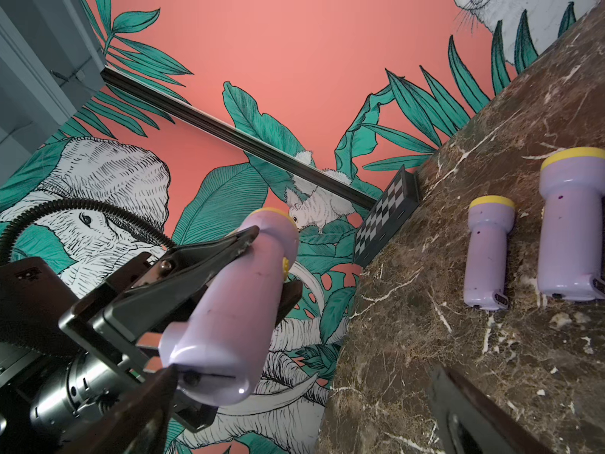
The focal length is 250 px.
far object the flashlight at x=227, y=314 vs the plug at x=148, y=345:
plug
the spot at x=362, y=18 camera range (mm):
463
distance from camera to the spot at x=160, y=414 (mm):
84
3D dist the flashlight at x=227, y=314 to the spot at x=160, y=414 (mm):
36
